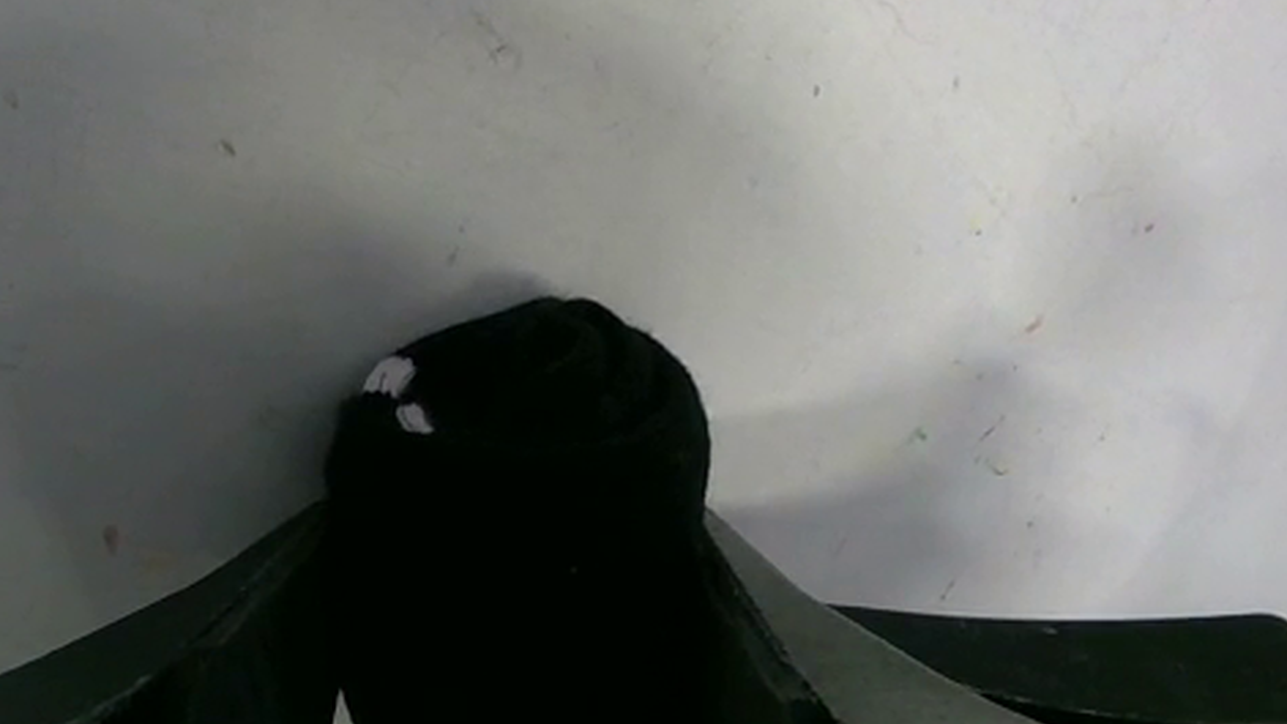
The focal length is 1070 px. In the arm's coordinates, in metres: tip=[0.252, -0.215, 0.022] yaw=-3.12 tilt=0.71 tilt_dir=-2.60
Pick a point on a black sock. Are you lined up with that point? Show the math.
Black sock: at (515, 471)
Going straight down, the gripper lands at: (508, 521)
Gap right in the picture ≈ -0.004 m
Gap up in the picture ≈ 0.015 m
Picture right, in the arm's axes = (cos(yaw), sin(yaw)) = (cos(-3.12), sin(-3.12)) = (-1.000, -0.022)
Picture up, in the arm's axes = (-sin(yaw), cos(yaw)) = (0.022, -1.000)
Move = gap right × picture right + gap up × picture up = -0.004 × (-1.000, -0.022) + 0.015 × (0.022, -1.000) = (0.004, -0.015) m
New position = tip + move = (0.252, -0.215) + (0.004, -0.015) = (0.256, -0.230) m
Distance to move = √(0.004² + (-0.015)²) = 0.016 m
Lined up (within 0.02 m)? 0.016 < 0.02, so yes
